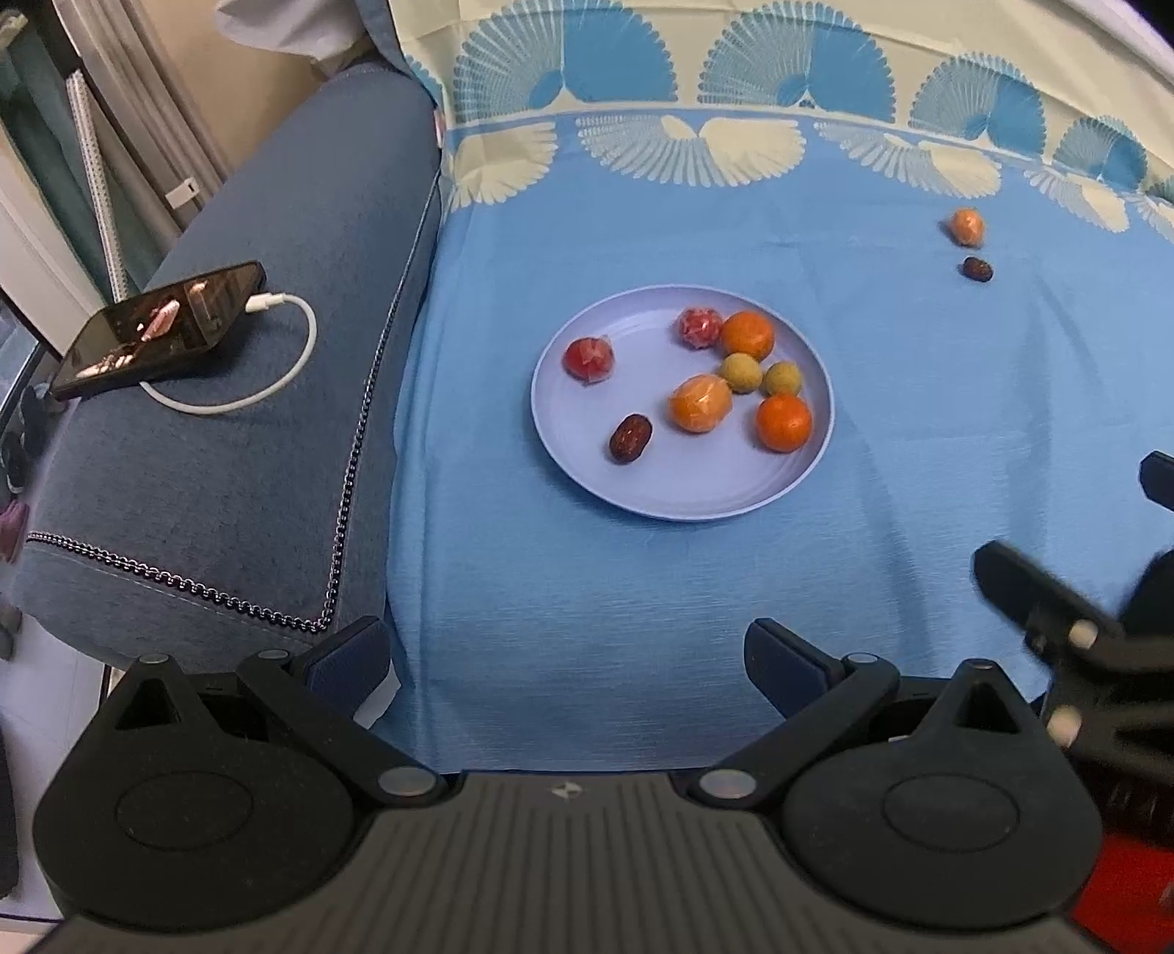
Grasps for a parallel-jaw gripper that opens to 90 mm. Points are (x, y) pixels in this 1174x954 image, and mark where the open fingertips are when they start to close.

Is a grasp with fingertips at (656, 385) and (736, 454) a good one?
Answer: Yes

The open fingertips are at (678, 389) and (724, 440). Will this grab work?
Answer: Yes

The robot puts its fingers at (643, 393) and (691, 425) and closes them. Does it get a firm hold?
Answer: No

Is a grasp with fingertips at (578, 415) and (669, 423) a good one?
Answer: No

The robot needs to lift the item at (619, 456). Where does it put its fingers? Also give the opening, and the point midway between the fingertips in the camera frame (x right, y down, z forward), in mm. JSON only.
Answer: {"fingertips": [[607, 431], [656, 463]], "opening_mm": 41, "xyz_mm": [38, -28, 346]}

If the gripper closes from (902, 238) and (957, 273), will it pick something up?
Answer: No

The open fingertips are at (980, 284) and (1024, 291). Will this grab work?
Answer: No

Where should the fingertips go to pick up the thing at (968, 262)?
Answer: [[950, 255], [1003, 292]]

